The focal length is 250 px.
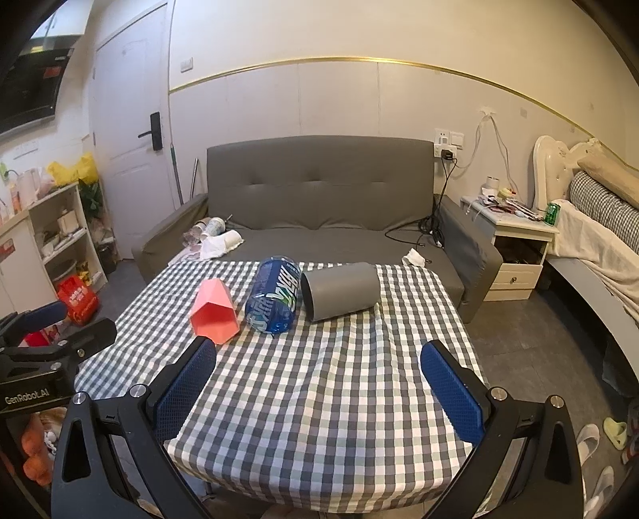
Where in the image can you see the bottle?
(276, 296)

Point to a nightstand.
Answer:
(515, 240)

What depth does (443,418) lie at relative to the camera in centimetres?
19.5

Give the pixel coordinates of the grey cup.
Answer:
(342, 290)

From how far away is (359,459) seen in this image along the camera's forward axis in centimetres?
17.3

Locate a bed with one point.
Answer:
(599, 240)
